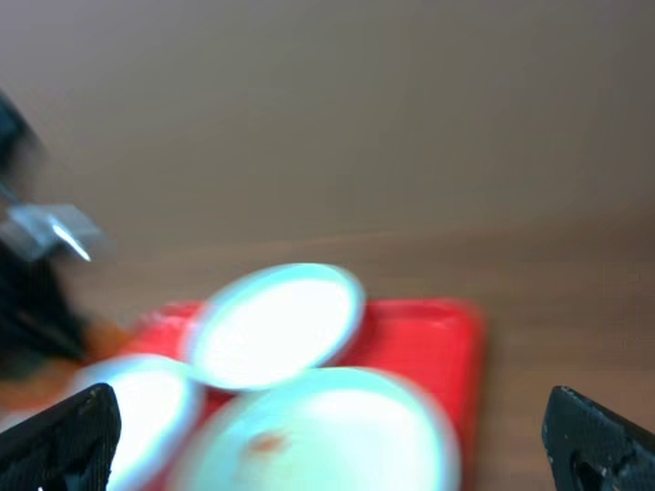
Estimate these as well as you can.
### dist the point at (x=435, y=415) to the point at (x=430, y=33)? I need it in centimeters. Round it. Just the number.
41

### How much greater is the camera distance to the point at (x=393, y=111) than to the point at (x=435, y=415)? I need it in centimeters. Round it. Just the number.
24

### What distance separates the tray at (x=445, y=343) from the camera? I need it in centimeters. Round it. Just the number.
38

